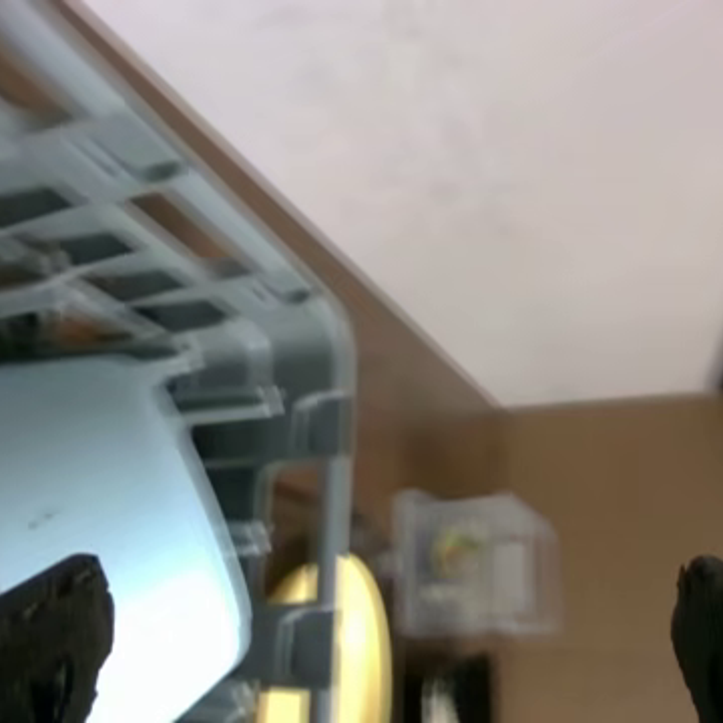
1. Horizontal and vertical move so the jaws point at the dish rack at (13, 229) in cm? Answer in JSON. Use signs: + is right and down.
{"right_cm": -13.4, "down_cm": -1.3}
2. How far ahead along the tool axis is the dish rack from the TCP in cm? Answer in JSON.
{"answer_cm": 15.9}
